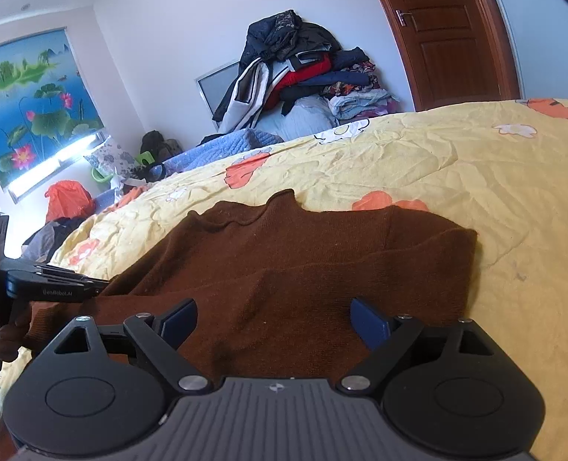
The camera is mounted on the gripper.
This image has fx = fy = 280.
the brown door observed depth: 4.9 feet
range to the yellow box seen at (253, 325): no yellow box in view
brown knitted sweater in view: true
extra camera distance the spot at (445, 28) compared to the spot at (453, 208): 4.1 feet
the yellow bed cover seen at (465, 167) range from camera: 0.7 feet
